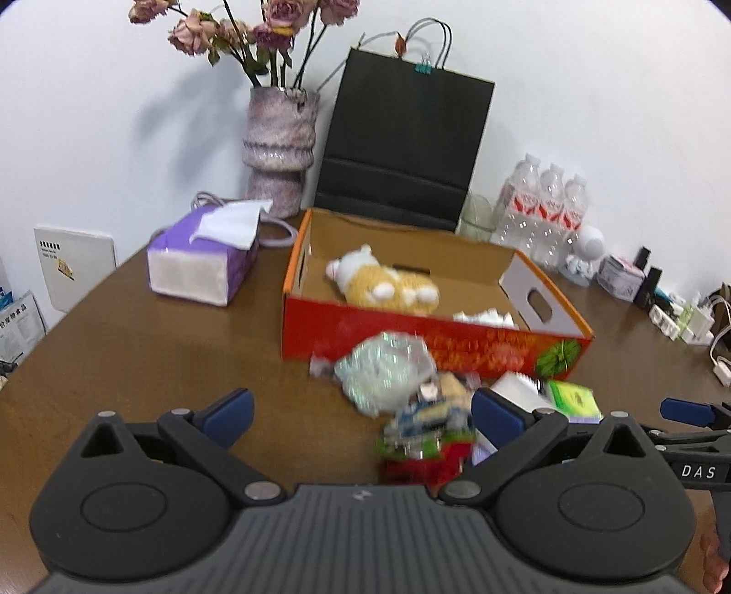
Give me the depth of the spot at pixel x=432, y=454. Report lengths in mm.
about 208 millimetres

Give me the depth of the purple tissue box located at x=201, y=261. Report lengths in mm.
about 324 millimetres

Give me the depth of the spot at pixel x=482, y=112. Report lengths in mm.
about 474 millimetres

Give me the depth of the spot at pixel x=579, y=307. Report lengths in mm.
about 561 millimetres

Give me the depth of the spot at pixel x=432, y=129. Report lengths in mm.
about 507 millimetres

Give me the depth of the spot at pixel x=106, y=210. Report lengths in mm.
about 707 millimetres

